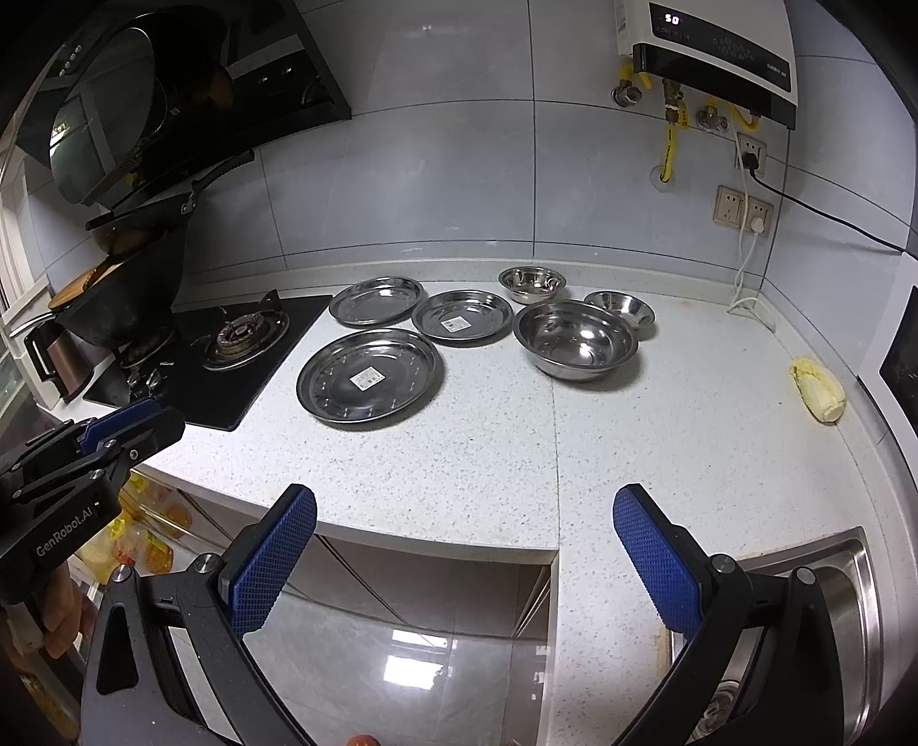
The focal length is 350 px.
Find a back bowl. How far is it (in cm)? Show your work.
Position in the image: (532, 283)
Endpoints: (502, 285), (566, 285)
Span in pixels = 566 - 502 = 64 px
Physical span ≈ 11.6 cm
Depth = focal length · physical span / span in pixels = 350 · 11.6 / 64 = 63.4 cm
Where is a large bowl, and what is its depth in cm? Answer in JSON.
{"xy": [575, 339], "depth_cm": 50.9}
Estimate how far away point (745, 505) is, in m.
0.278
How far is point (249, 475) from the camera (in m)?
0.354
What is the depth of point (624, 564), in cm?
26.0
